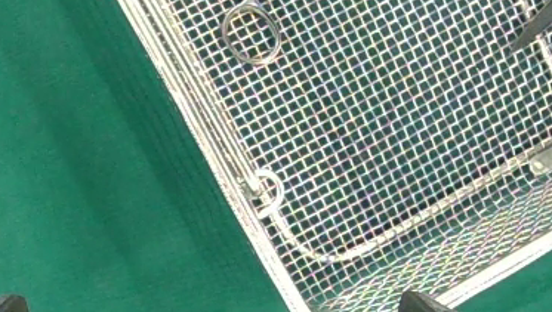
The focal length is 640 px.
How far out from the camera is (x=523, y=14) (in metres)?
0.327

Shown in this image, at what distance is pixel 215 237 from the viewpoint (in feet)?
0.967

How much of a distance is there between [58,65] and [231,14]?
8.1 cm

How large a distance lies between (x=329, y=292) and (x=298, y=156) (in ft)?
0.216

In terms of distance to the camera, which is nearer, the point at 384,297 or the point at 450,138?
the point at 384,297

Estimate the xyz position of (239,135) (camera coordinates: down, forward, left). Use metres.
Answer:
(-0.009, 0.295, 0.018)

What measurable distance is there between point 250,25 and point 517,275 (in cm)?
17.8

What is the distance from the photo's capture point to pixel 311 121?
303 mm

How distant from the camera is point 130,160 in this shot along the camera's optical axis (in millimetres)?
289

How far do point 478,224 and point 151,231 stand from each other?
0.157 m

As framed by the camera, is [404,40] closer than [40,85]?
No

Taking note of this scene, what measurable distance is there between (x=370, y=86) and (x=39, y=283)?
177 millimetres

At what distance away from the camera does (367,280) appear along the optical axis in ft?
0.997

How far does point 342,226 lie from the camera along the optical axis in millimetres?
306

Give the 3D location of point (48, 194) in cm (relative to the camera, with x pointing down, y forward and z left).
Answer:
(1.7, 28.0, 10.3)

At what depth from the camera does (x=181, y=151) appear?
29.3 cm

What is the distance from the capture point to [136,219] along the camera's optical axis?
0.944 ft

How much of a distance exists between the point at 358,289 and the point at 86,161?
139 millimetres

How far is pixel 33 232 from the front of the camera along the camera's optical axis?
278mm

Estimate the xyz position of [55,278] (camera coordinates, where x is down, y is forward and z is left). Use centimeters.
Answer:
(5.6, 27.9, 10.0)

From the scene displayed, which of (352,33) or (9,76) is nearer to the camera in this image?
(9,76)
